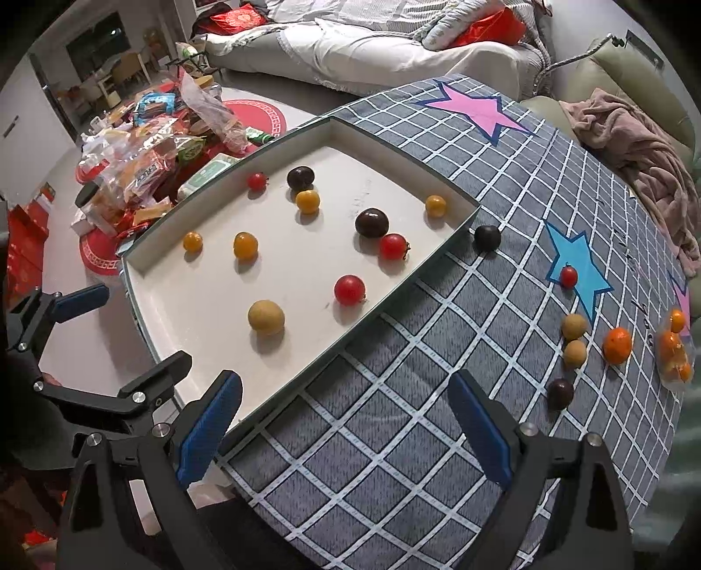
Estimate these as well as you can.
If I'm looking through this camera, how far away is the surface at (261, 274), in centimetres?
I'd say 22.3 cm.
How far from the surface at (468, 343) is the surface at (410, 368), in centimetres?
Best guess: 5.2 cm.
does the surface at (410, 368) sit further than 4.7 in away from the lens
yep
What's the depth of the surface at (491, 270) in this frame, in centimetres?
It's roughly 22.1 cm from the lens.
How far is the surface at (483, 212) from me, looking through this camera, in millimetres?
That's 250 mm.
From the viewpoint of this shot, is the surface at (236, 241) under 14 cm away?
nope
